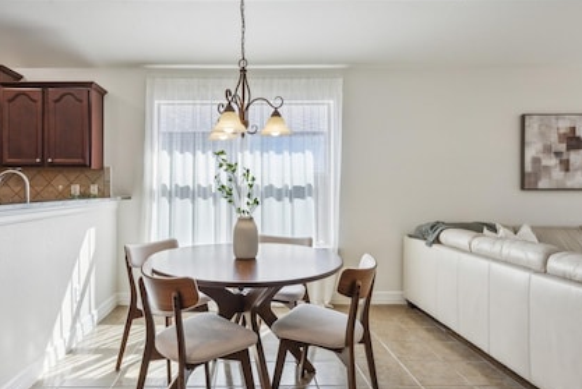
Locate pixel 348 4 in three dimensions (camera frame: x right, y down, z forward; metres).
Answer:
(0.44, -1.54, 3.06)

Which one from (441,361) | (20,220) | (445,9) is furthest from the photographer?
(445,9)

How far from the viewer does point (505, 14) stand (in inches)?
132

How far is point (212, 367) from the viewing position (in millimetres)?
2387

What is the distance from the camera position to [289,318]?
1968 millimetres

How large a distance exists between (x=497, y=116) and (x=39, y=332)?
179 inches

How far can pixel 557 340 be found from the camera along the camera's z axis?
204cm

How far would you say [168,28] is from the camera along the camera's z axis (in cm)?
310

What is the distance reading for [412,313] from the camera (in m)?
3.76

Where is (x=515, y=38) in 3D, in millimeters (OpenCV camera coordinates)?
(2018, -1434, 3675)

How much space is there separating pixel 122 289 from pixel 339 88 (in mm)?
3050

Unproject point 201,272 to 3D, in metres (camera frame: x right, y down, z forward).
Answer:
(-0.44, 0.37, 1.72)

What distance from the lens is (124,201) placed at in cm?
365

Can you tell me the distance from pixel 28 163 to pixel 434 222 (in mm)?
3949

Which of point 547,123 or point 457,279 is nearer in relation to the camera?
point 457,279

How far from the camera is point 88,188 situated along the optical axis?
11.7 ft

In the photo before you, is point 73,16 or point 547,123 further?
point 547,123

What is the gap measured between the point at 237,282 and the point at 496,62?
3.78 meters

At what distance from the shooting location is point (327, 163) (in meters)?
3.86

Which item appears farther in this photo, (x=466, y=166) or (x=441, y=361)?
(x=466, y=166)

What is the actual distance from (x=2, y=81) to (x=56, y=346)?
8.24 ft

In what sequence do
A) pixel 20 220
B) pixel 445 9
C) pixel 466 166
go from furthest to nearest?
pixel 466 166 → pixel 445 9 → pixel 20 220

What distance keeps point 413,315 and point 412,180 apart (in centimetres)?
136
